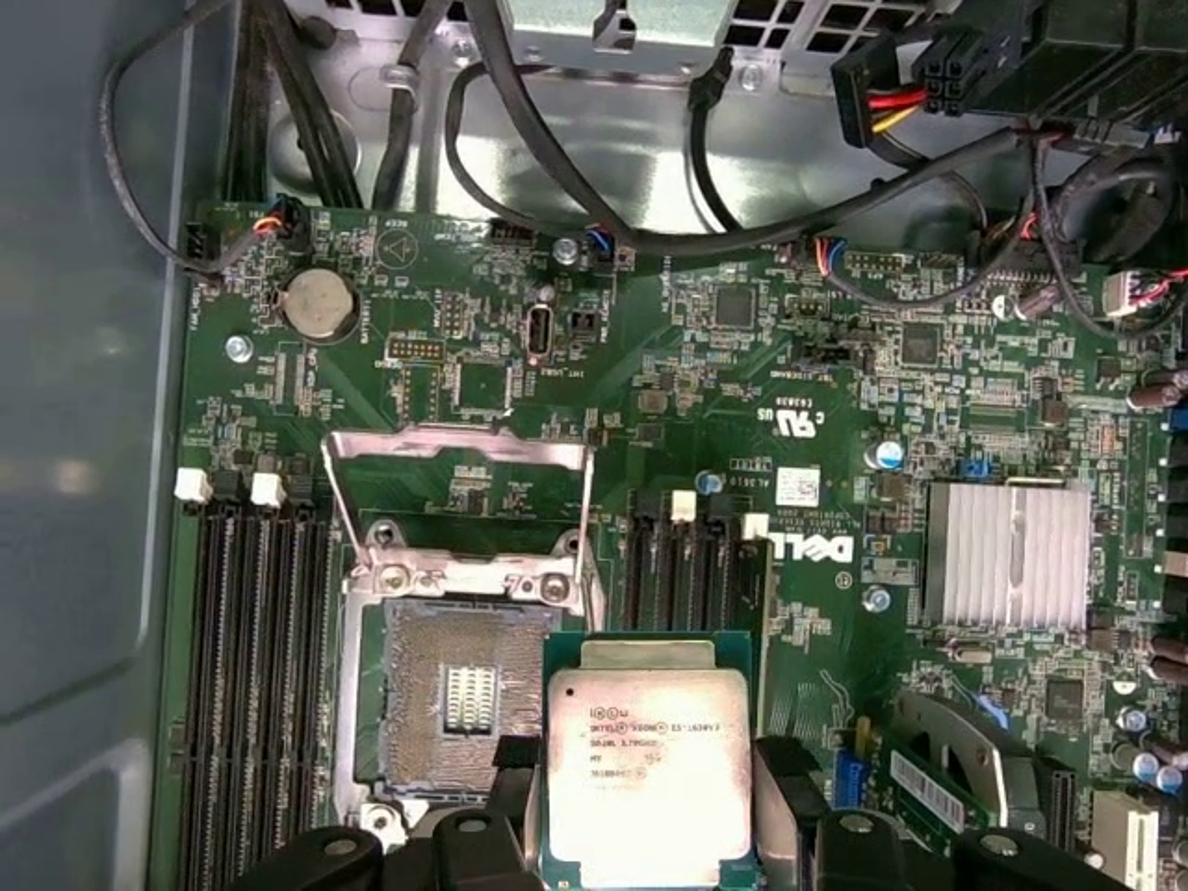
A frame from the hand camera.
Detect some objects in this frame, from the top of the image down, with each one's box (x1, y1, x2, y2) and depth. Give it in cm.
black cable: [371, 0, 453, 210]; 23.2 cm
black cable: [466, 0, 1021, 258]; 14.8 cm
black cable: [254, 0, 364, 208]; 22.5 cm
black cable: [223, 2, 267, 202]; 23.1 cm
black cable: [262, 24, 345, 206]; 22.7 cm
black cable: [687, 46, 742, 232]; 22.5 cm
black cable: [869, 134, 989, 232]; 20.6 cm
black cable: [824, 139, 1043, 310]; 21.4 cm
black cable: [1030, 152, 1188, 340]; 21.4 cm
green expansion card: [152, 210, 1179, 889]; 21.8 cm
silver heatsink: [924, 483, 1091, 631]; 21.1 cm
black RAM slot: [624, 494, 663, 629]; 20.5 cm
black RAM slot: [178, 507, 228, 891]; 21.2 cm
black RAM slot: [288, 516, 329, 837]; 21.4 cm
black RAM slot: [254, 520, 293, 859]; 21.3 cm
black RAM slot: [670, 523, 698, 631]; 21.4 cm

